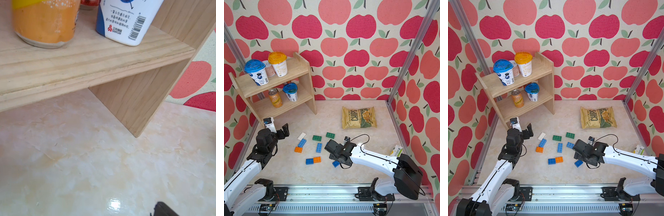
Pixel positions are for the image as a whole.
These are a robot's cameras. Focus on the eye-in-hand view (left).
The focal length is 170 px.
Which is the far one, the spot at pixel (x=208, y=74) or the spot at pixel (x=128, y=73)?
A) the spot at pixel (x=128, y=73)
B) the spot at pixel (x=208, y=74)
B)
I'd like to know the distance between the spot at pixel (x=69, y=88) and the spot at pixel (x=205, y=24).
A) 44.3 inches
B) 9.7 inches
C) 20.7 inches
B)
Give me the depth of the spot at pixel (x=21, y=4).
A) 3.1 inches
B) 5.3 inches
B)
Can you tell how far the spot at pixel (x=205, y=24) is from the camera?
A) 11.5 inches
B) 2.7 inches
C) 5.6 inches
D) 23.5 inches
A)
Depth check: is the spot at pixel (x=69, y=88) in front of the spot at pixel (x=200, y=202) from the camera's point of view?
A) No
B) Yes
B)
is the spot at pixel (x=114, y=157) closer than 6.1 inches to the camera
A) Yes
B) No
B)
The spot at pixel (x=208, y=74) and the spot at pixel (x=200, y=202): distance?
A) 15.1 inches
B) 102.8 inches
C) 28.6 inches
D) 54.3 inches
A)
